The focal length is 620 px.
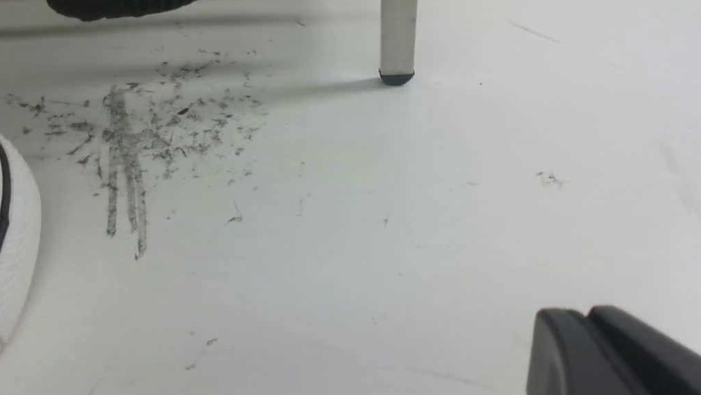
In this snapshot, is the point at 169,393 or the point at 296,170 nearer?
the point at 169,393

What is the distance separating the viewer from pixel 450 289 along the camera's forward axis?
0.291m

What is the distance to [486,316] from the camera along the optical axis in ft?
0.922

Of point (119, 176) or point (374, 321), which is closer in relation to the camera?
point (374, 321)

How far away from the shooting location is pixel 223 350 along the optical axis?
0.880 ft

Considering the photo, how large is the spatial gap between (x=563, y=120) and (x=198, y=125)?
218 millimetres

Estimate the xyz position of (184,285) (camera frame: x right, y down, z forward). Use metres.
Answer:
(-0.079, 0.042, 0.293)

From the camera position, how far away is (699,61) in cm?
41.9

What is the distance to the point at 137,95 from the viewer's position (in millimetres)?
399

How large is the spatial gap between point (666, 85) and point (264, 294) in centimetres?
28.5

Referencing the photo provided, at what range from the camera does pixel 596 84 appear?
0.403 m

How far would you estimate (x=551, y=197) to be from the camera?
33.3 centimetres

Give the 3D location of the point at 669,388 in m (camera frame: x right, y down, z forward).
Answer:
(0.046, 0.028, 0.093)

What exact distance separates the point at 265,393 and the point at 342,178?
13.2cm

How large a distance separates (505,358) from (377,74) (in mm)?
216

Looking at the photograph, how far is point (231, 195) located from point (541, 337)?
0.243 metres

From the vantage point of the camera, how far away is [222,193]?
337 millimetres

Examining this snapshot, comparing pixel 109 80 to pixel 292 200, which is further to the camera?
pixel 109 80

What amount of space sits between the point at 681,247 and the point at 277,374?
0.662 feet

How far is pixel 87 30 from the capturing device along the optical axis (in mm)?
457

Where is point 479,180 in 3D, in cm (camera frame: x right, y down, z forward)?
(7.0, -0.9, 34.2)

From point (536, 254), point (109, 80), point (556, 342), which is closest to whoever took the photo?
point (556, 342)

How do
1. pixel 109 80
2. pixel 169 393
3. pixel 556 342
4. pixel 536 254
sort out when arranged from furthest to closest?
pixel 109 80
pixel 536 254
pixel 169 393
pixel 556 342
